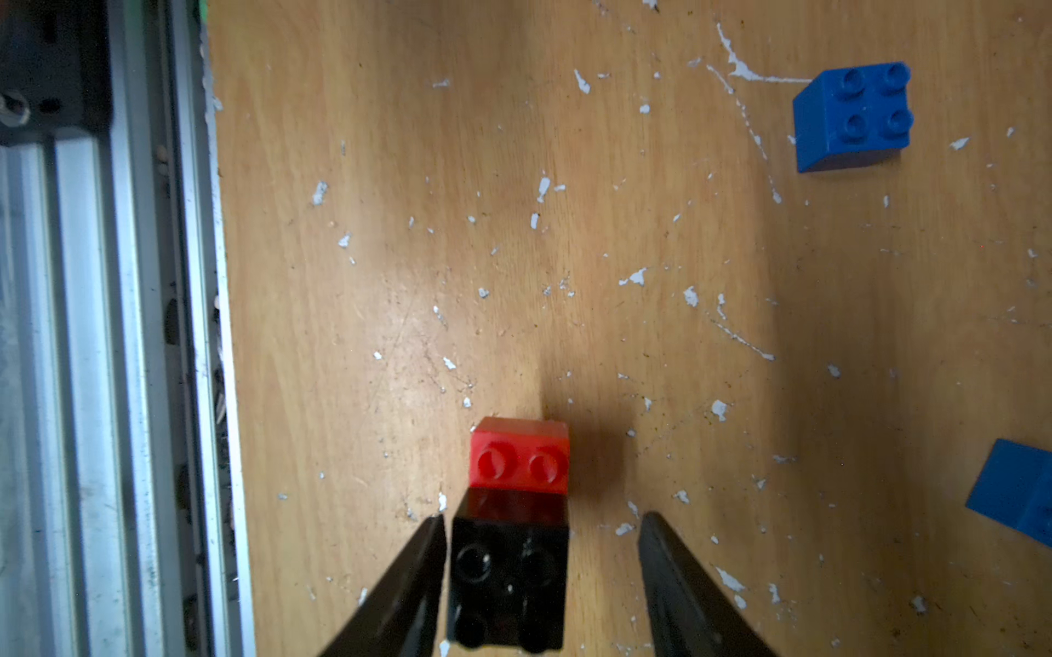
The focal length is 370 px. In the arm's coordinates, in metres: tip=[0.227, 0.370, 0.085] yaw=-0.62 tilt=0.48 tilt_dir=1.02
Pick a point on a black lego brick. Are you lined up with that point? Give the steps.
Black lego brick: at (509, 574)
Going straight down, the gripper lands at: (534, 535)
Offset right in the image: about -0.005 m
Offset up in the image: about -0.006 m
Image right, in the arm's axes = (cos(yaw), sin(yaw)) = (cos(-0.62), sin(-0.62)) = (0.814, -0.581)
Image up, in the arm's axes = (-sin(yaw), cos(yaw)) = (0.581, 0.814)
Move = offset right * image right + offset up * image up = -0.005 * (0.814, -0.581) + (-0.006) * (0.581, 0.814) = (-0.008, -0.002) m
New position = tip + move = (0.227, 0.370) + (-0.008, -0.002) = (0.219, 0.368) m
Length of the move = sqrt((-0.008)^2 + (-0.002)^2) = 0.008 m
Lined up (within 0.02 m)? 0.008 < 0.02, so yes
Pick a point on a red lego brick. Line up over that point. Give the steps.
Red lego brick: at (519, 460)
Going straight down, the gripper lands at: (534, 535)
Offset right in the image: about -0.005 m
Offset up in the image: about 0.012 m
Image right, in the arm's axes = (cos(yaw), sin(yaw)) = (cos(-0.62), sin(-0.62)) = (0.814, -0.581)
Image up, in the arm's axes = (-sin(yaw), cos(yaw)) = (0.581, 0.814)
Move = offset right * image right + offset up * image up = -0.005 * (0.814, -0.581) + 0.012 * (0.581, 0.814) = (0.003, 0.013) m
New position = tip + move = (0.227, 0.370) + (0.003, 0.013) = (0.230, 0.383) m
Length of the move = sqrt(0.003^2 + 0.013^2) = 0.013 m
Lined up to begin with (within 0.02 m)? 0.013 < 0.02, so yes
